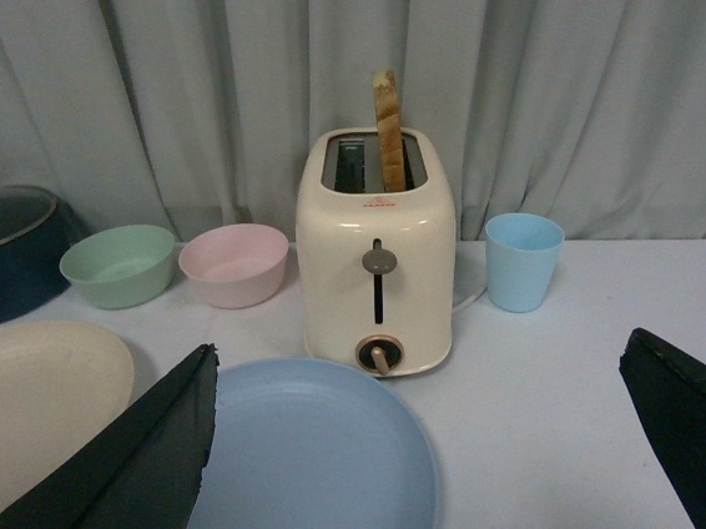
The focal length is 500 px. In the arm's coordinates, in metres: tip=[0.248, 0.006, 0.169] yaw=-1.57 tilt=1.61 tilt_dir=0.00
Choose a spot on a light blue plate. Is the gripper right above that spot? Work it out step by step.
Light blue plate: at (311, 447)
Spot straight below the gripper: below the image
Error right in the image ≈ -0.053 m
Error up in the image ≈ 0.181 m
Image right, in the arm's axes = (cos(yaw), sin(yaw)) = (cos(-1.57), sin(-1.57)) = (0.001, -1.000)
Image up, in the arm's axes = (-sin(yaw), cos(yaw)) = (1.000, 0.001)
Move = error right × image right + error up × image up = -0.053 × (0.001, -1.000) + 0.181 × (1.000, 0.001) = (0.181, 0.053) m
Target = tip + move = (0.248, 0.006) + (0.181, 0.053) = (0.429, 0.059) m
Length of the move = √(0.181² + 0.053²) = 0.189 m
Lined up (within 0.02 m)? 0.189 ≥ 0.02, so no
